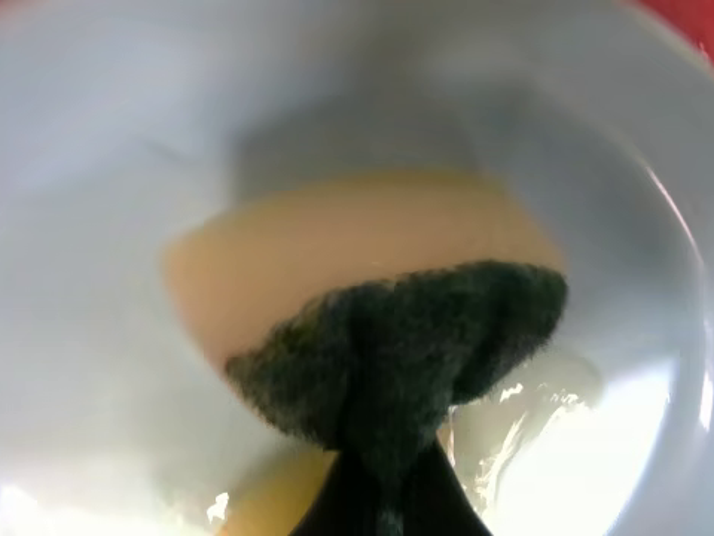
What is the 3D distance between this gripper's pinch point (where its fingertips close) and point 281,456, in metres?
0.022

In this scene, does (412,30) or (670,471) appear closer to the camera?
(412,30)

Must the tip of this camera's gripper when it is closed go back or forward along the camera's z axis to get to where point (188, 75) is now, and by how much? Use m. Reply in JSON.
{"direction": "back", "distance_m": 0.018}

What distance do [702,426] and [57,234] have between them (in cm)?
14.5

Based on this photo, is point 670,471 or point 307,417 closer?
point 307,417

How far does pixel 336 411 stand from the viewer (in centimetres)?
8.5

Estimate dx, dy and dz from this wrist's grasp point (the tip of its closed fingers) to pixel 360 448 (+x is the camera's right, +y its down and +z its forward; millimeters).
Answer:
(-6, -3, -13)

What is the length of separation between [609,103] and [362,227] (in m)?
0.050

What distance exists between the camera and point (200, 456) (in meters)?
0.098

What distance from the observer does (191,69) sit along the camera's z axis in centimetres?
7.6

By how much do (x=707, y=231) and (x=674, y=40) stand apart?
3.9cm

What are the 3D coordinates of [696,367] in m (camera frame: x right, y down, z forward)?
(0.080, 0.023, 0.107)

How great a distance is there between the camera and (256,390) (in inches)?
3.68

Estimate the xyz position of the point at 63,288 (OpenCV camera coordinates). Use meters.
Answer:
(-0.050, 0.003, 0.087)

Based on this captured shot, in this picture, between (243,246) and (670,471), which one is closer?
(243,246)

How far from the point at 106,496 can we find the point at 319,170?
76 mm

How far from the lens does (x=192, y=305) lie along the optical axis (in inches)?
3.58

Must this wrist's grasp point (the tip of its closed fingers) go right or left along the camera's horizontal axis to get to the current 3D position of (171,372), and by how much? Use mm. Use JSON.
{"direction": "left", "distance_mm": 42}

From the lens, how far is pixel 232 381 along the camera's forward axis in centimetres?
9.5

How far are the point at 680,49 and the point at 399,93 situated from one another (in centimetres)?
5.6

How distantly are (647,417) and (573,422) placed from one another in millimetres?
19

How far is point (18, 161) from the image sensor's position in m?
0.078

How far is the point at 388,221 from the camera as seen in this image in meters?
0.089

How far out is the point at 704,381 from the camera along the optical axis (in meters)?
0.108

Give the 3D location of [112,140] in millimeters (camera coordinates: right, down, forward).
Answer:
(-39, -20, 79)
